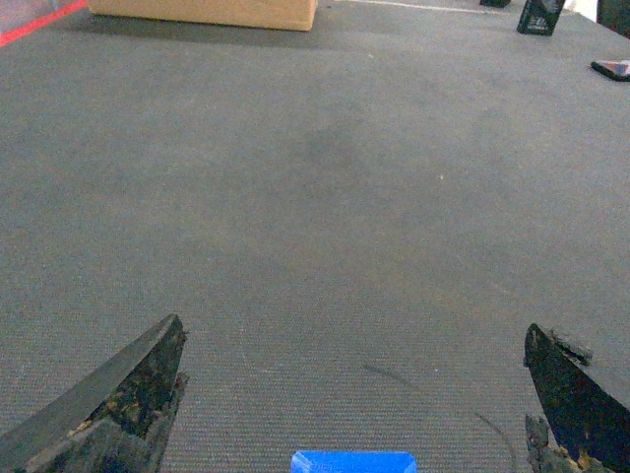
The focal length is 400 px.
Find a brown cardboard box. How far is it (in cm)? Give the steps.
Pixel: (237, 17)
Opposite edges: (113, 15), (313, 15)
Span in the image = 313 − 113 = 200 px
True span ≈ 40.4 cm
Depth = focal length × true span / span in the image = 400 × 40.4 / 200 = 80.8 cm
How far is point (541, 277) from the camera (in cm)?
32.5
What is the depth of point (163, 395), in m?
0.087
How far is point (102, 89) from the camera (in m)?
0.549
